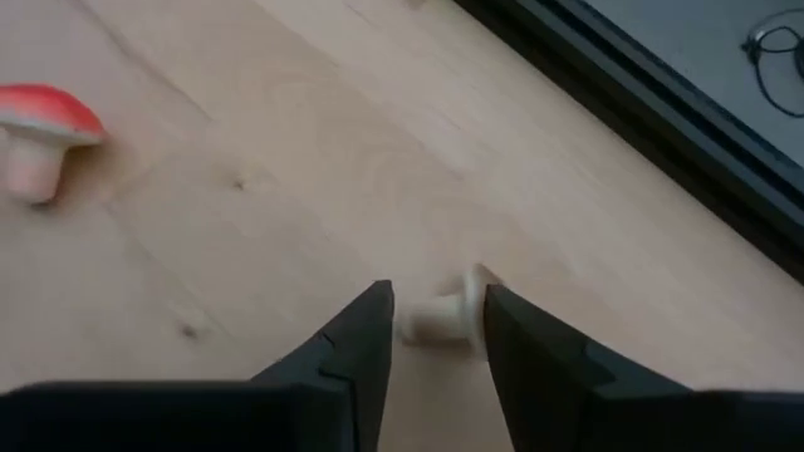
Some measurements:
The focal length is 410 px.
1. Were the wrist camera rolled upside down about its lens axis, would the black frame rail at (x=653, y=113) show up to the right or left of the red-capped mushroom at (x=37, y=136)?
Left
2. After applying np.flipud to the image, which would appear lower, the red-capped mushroom at (x=37, y=136) or the small pale mushroom at (x=439, y=318)?
The red-capped mushroom
3. If the image were displayed upside down on a monitor, which of the small pale mushroom at (x=439, y=318) or the black frame rail at (x=653, y=113) would a viewer see further down the screen?
The black frame rail
4. If a wiper moved leftward across the whole photo, which would it pass later, the small pale mushroom at (x=439, y=318) or the red-capped mushroom at (x=37, y=136)?
The red-capped mushroom
5. To shift a digital zoom from framing the black frame rail at (x=653, y=113) to framing the small pale mushroom at (x=439, y=318), which horizontal direction must the view pan in the image, left or right?
Left
